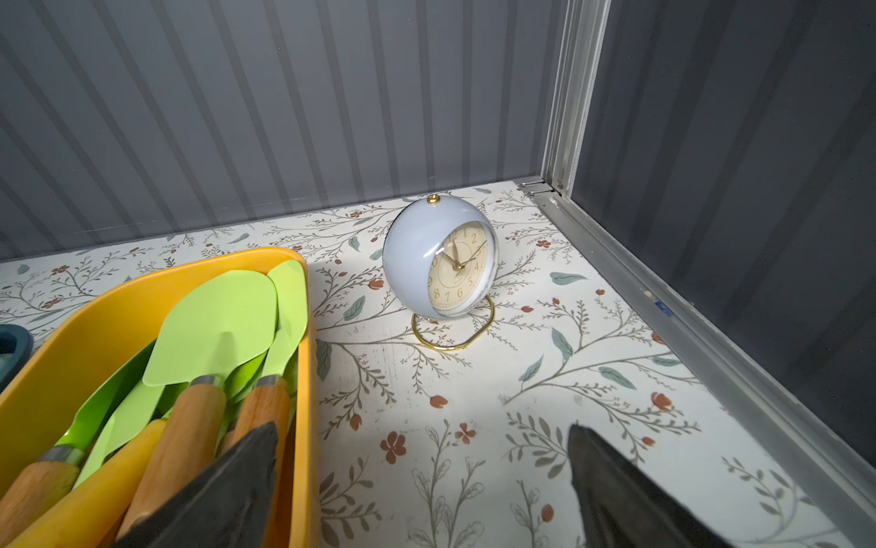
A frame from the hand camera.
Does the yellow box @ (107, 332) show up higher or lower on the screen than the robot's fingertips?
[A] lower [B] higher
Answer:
B
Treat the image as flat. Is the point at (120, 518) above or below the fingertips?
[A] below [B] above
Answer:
A
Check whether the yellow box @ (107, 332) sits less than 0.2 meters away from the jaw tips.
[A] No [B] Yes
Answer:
A
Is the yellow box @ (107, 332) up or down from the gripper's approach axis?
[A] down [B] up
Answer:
A
